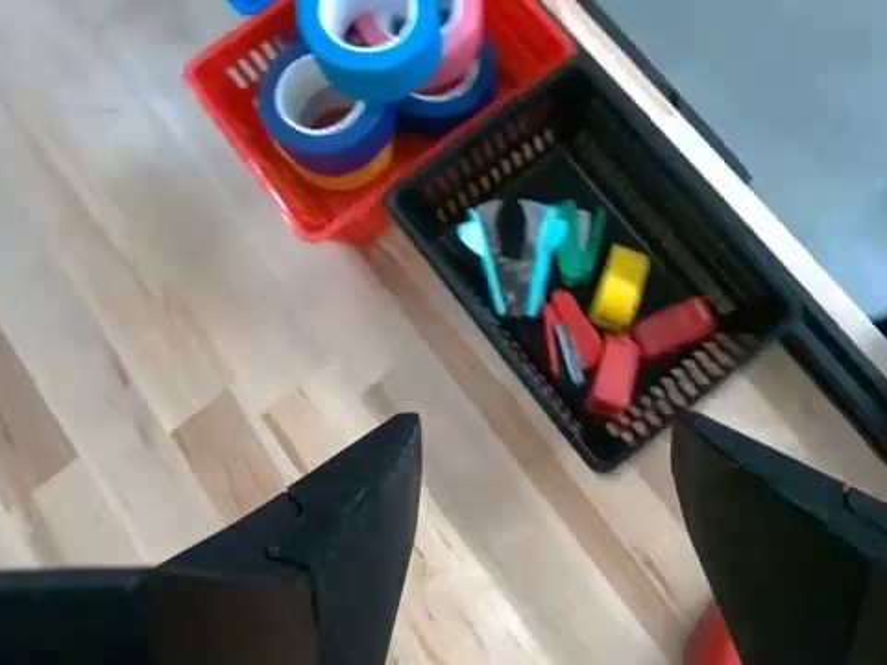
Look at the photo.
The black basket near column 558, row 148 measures 154 mm across.
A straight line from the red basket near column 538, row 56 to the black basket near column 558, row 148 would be 46 mm long.
